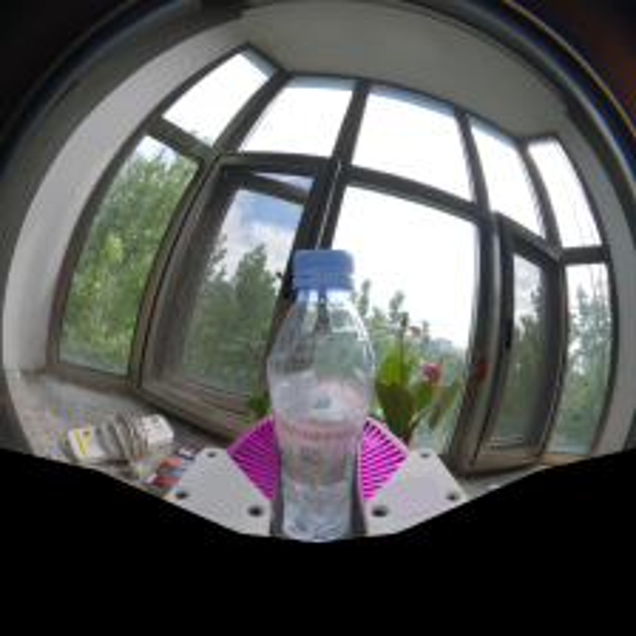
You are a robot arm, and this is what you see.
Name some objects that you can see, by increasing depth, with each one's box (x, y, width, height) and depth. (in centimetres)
green potted plant: [375, 315, 111, 131]; 42.1 cm
green potted plant: [247, 392, 26, 31]; 45.3 cm

